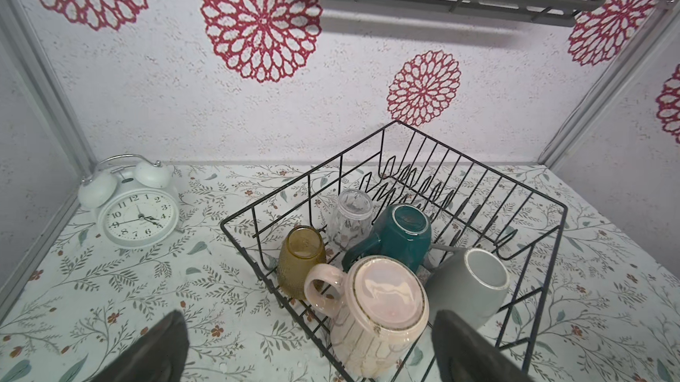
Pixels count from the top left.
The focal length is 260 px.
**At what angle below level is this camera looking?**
about 43°

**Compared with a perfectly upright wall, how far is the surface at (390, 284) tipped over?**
about 86°

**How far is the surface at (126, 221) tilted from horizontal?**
about 86°

